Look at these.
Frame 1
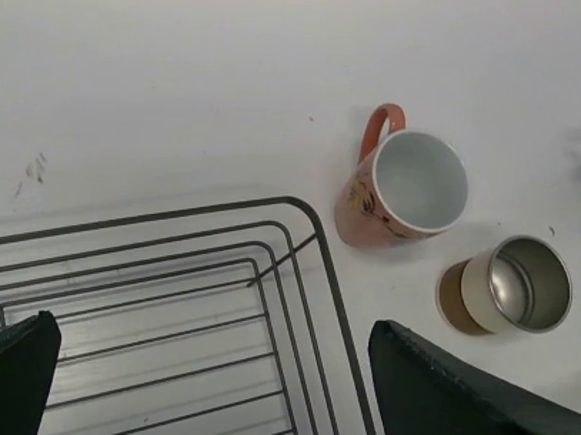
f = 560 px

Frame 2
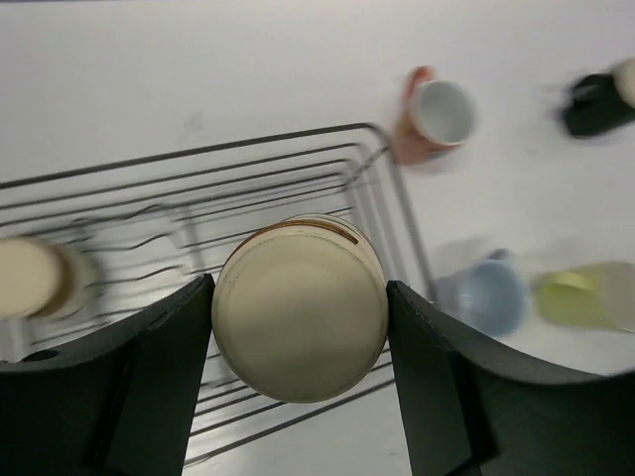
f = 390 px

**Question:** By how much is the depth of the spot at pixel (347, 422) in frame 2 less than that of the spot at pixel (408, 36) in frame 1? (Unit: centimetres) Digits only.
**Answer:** 14.6

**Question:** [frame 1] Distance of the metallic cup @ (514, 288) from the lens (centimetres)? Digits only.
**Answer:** 50.2

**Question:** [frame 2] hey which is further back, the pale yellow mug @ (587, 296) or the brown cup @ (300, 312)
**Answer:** pale yellow mug

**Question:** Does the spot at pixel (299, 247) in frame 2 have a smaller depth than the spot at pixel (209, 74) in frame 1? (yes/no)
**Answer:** yes

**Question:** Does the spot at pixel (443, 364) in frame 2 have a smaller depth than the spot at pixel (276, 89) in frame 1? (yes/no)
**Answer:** yes

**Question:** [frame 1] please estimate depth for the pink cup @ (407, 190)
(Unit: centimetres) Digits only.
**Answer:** 47.3

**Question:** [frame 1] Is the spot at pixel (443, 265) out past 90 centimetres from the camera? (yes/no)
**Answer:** no

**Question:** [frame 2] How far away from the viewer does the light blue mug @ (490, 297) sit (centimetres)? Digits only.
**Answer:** 46.7

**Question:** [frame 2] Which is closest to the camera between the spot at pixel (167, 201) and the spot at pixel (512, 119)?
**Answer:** spot at pixel (167, 201)

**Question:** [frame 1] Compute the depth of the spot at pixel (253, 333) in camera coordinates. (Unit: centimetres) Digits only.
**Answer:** 44.9

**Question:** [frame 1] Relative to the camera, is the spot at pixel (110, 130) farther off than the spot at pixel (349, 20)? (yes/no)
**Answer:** no

